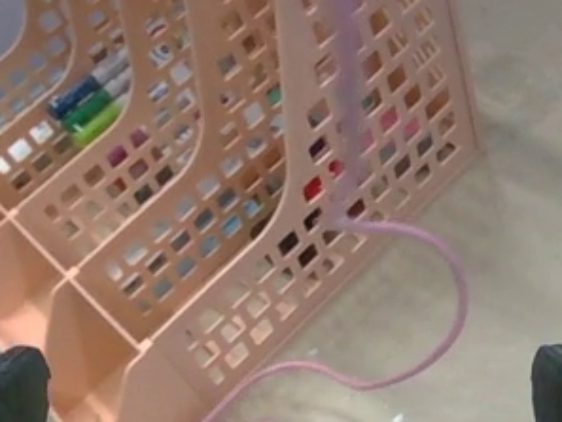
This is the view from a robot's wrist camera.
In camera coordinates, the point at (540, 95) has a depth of 57.3 cm.
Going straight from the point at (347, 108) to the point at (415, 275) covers 12.4 cm.
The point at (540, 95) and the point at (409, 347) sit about 21.1 cm from each other.
